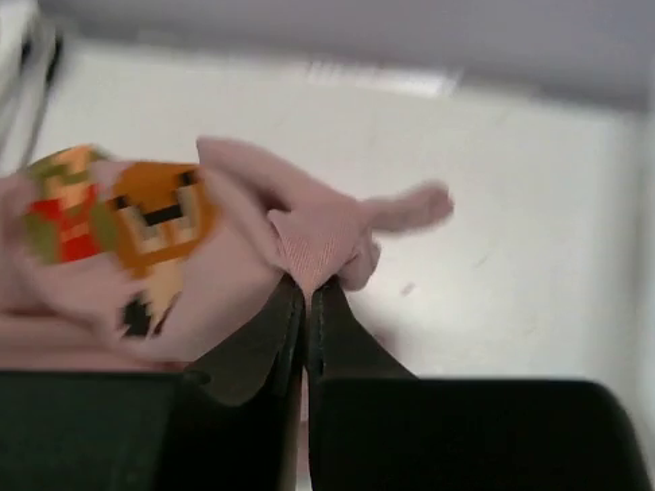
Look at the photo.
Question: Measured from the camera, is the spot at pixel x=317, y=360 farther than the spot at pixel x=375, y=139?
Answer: no

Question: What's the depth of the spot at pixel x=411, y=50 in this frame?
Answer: 53.5 cm

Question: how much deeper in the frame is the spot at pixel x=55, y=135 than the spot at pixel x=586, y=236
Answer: 9.7 cm

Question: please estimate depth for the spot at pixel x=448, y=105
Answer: 56.2 cm

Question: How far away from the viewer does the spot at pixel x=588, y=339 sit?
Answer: 47.0 cm

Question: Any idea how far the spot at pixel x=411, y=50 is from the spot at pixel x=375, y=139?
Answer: 9.8 cm

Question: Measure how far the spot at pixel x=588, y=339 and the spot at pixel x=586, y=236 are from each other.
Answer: 9.8 cm

